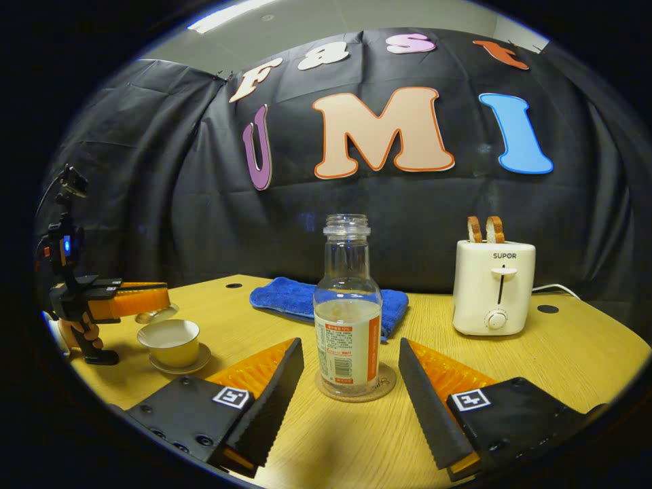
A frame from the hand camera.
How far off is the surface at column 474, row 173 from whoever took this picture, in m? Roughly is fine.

0.39

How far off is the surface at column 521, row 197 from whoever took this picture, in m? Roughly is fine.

0.34

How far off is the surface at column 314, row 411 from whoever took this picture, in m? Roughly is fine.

0.15

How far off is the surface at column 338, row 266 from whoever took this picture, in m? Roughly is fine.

0.17

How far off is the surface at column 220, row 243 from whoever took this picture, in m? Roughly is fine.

0.83

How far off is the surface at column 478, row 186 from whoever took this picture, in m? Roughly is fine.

0.39

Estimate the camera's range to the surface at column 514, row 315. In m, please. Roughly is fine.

0.20

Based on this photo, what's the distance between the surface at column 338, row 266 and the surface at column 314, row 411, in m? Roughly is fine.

0.16

